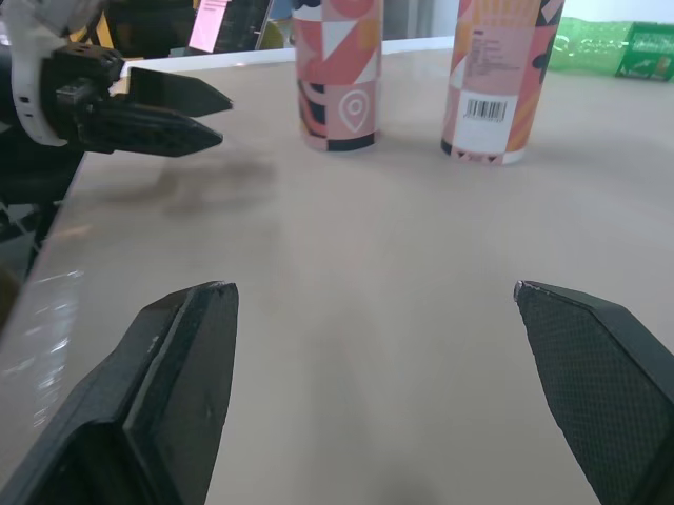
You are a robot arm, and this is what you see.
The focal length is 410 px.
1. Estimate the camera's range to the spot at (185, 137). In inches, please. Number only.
9.8
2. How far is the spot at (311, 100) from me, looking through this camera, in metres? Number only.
0.311
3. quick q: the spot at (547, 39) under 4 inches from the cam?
no
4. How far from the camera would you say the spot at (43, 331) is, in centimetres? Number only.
17.1
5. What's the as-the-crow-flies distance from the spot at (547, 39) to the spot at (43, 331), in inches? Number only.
12.6
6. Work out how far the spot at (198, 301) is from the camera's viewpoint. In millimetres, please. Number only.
76
